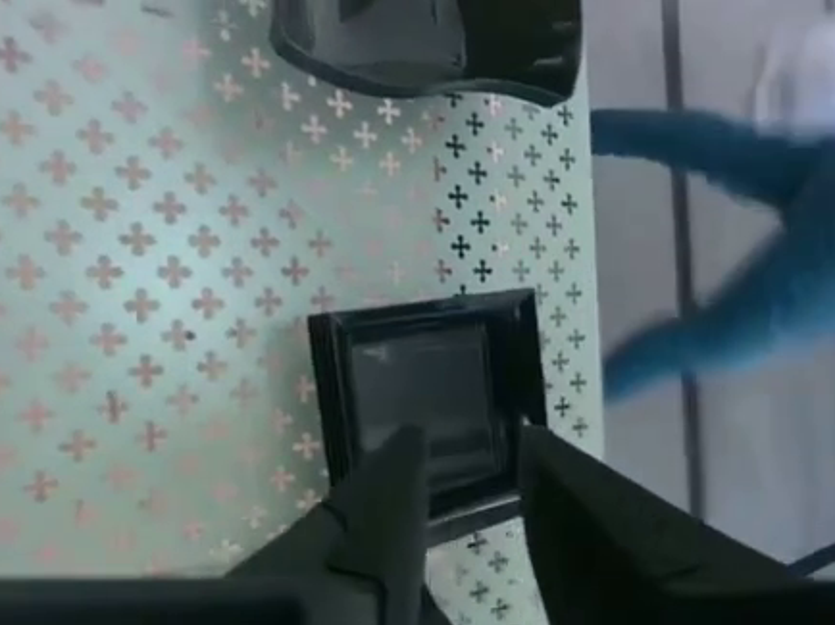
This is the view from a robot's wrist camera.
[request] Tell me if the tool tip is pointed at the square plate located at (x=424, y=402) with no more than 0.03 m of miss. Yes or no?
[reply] Yes
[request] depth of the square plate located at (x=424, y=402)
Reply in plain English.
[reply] From the lens, the square plate located at (x=424, y=402) is about 0.162 m away.
